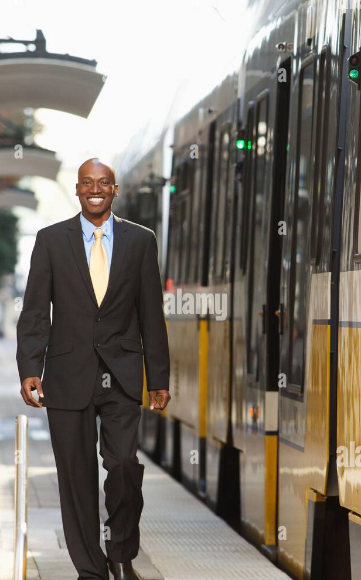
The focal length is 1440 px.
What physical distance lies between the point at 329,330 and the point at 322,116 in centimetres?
114

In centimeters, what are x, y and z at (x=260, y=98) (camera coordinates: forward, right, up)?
(940, 52, 125)

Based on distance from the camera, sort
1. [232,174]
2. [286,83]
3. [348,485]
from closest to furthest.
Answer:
[348,485]
[286,83]
[232,174]

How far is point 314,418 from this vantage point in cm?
731

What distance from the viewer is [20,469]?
209 inches

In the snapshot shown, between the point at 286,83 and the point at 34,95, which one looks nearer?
the point at 286,83

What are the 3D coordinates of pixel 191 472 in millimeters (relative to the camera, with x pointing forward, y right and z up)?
(12474, 99, -1591)

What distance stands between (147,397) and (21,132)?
723 cm

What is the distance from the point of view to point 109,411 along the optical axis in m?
6.92

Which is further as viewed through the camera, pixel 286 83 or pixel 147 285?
pixel 286 83

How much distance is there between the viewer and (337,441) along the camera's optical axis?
678cm

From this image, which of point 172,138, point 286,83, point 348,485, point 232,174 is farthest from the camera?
point 172,138

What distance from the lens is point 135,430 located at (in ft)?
22.8

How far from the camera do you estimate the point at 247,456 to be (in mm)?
9297

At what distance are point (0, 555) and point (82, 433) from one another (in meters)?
1.91

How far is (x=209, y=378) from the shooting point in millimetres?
11108

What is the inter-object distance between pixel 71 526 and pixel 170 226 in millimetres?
7636

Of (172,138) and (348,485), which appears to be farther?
(172,138)

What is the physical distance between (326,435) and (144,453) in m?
10.1

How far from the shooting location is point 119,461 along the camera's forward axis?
6.90 m

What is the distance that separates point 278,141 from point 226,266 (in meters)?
1.95

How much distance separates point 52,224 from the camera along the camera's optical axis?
7097 mm

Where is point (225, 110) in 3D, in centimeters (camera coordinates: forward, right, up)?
(1103, 34, 137)
